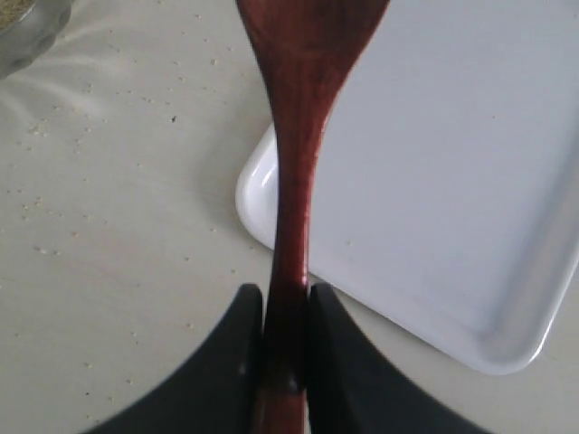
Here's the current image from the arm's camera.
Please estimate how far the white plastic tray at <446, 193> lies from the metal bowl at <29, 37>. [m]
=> 0.246
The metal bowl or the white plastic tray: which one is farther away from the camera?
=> white plastic tray
